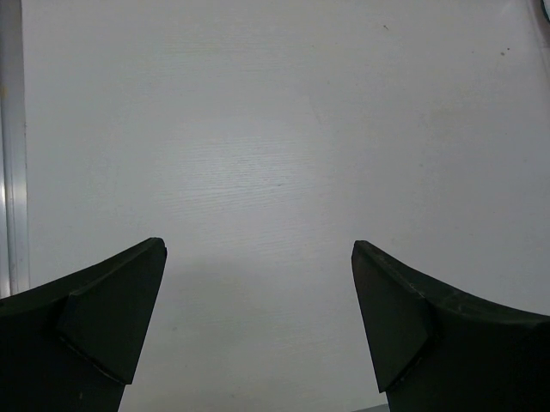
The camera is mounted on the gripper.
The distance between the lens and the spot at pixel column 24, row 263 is 38.0 centimeters.
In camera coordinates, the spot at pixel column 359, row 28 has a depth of 50.4 centimeters.
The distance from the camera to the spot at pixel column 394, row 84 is 49.8 centimeters.
